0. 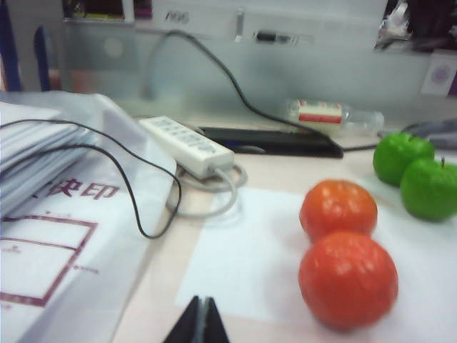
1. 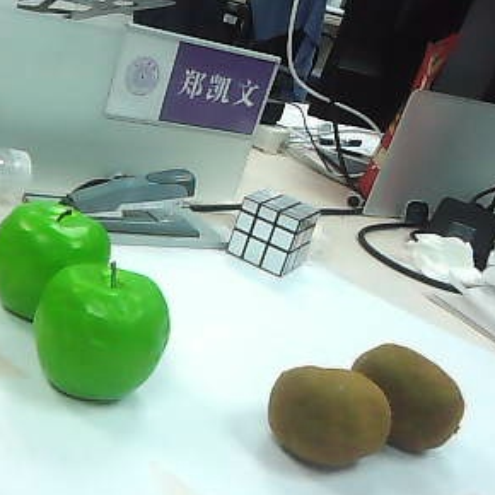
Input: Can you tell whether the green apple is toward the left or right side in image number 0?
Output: right
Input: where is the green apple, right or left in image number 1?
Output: left
